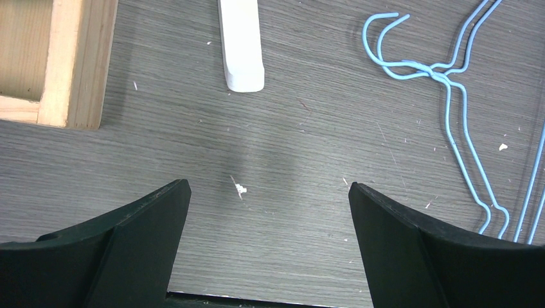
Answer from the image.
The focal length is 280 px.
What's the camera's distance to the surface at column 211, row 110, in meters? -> The depth is 0.236 meters.
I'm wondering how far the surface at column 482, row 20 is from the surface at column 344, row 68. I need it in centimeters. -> I'd say 15.5 centimeters.
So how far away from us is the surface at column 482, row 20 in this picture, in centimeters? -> It's roughly 27.4 centimeters from the lens.
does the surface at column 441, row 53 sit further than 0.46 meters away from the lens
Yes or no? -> no
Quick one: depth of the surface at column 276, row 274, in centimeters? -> Its depth is about 25.6 centimeters.
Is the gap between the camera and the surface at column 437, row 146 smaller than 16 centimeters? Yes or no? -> no
